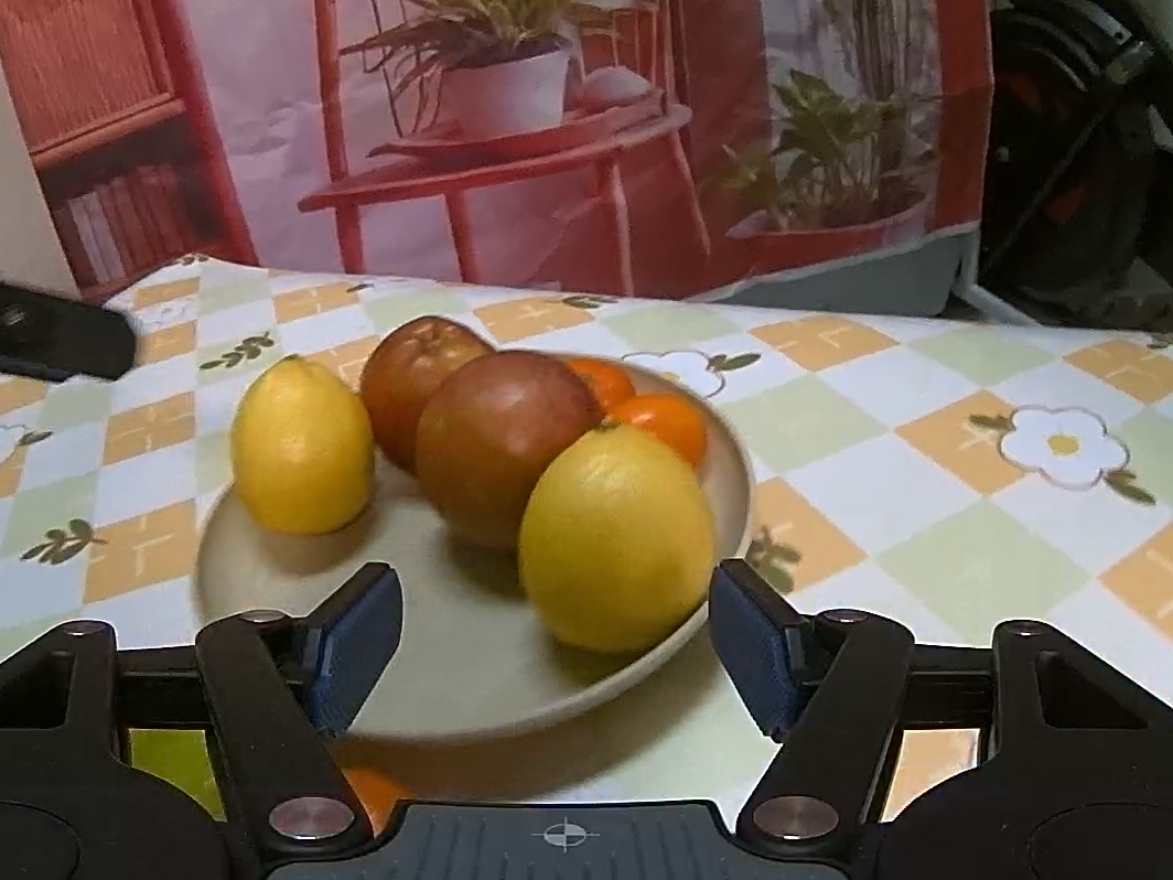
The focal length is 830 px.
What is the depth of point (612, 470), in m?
0.23
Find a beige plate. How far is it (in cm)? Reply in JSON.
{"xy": [473, 671], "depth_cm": 24.3}
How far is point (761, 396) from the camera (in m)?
0.36
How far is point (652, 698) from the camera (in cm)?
22.9
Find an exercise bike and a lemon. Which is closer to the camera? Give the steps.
Exercise bike: at (1086, 197), depth ≈ 103.4 cm
Lemon: at (614, 530), depth ≈ 21.8 cm
Comparison: 21.8 < 103.4
Closer to the camera: lemon
